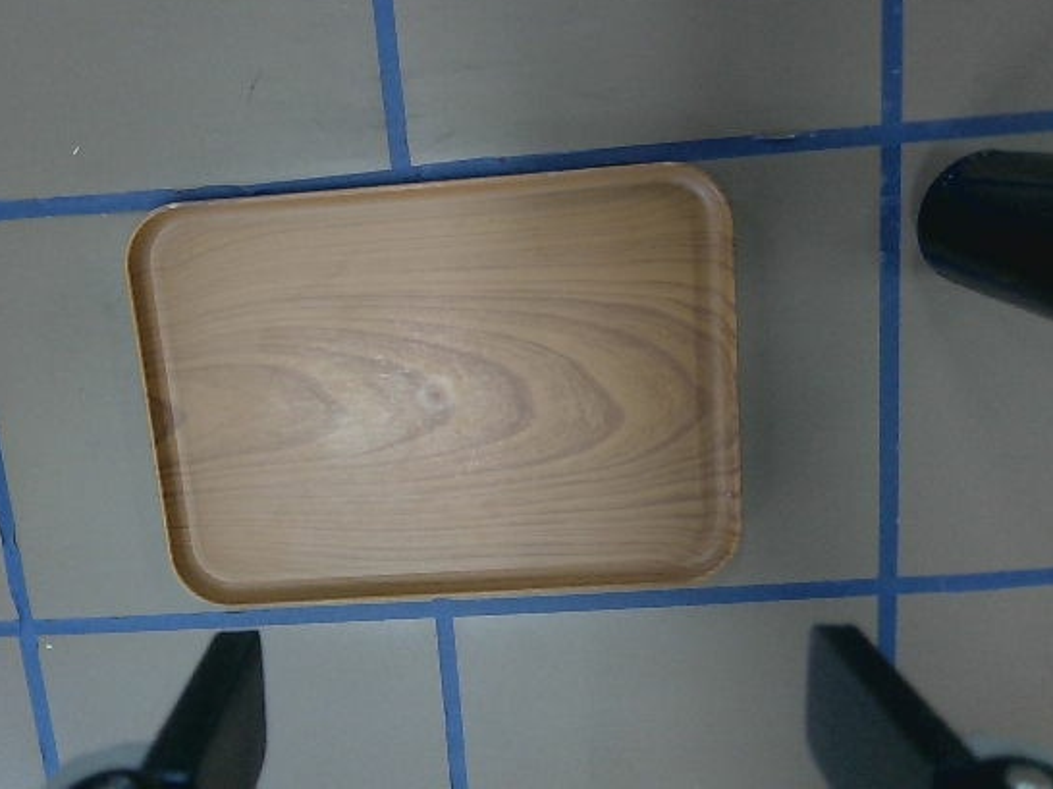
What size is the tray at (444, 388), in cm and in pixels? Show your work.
True size: about 30.9 cm
Edges: (150, 414), (735, 369)
Apparent size = sqrt((735 - 150)^2 + (414 - 369)^2) = 587 px
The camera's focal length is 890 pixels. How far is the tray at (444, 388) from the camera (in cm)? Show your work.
Distance = focal length * true size / apparent size = 890 * 30.9 / 587 = 46.9 cm
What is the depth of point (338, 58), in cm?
44.3
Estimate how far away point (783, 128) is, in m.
0.44
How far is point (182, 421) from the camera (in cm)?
48.2
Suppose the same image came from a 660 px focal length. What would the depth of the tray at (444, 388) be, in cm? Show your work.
Distance = focal length * true size / apparent size = 660 * 30.9 / 587 = 34.7 cm
